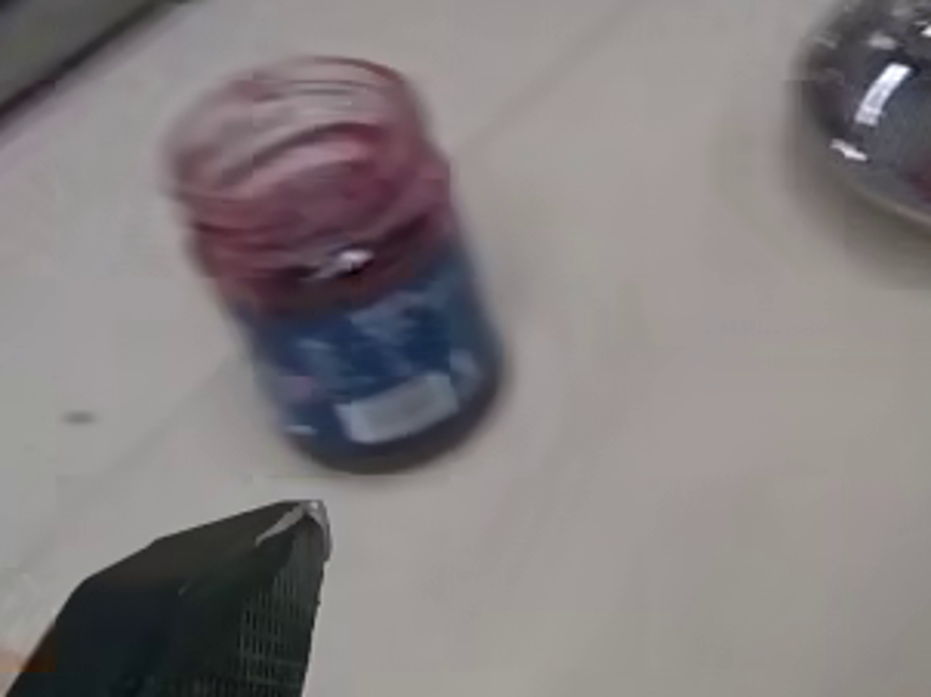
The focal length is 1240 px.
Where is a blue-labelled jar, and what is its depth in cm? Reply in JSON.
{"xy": [309, 164], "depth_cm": 24.3}
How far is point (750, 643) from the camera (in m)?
0.245
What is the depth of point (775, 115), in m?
0.368
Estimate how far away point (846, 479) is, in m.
0.270
